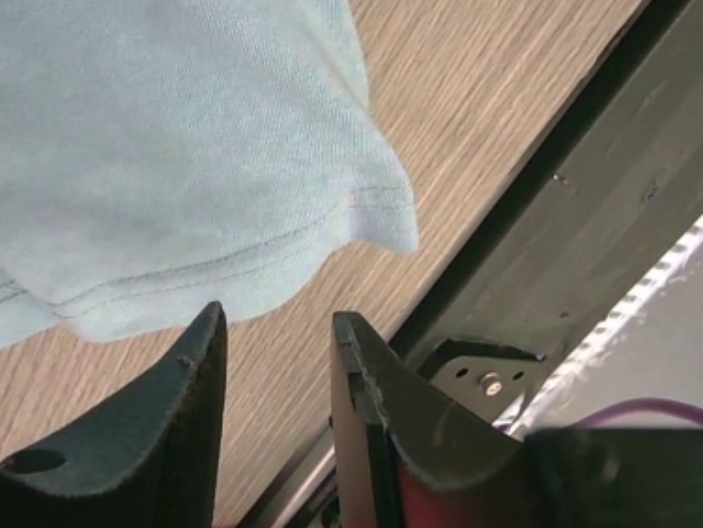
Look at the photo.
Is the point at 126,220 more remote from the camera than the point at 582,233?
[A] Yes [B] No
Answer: [B]
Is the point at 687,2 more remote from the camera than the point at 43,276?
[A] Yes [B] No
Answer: [A]
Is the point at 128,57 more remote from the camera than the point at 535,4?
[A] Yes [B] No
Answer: [B]
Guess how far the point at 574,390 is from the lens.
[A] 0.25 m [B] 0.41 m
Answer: [B]
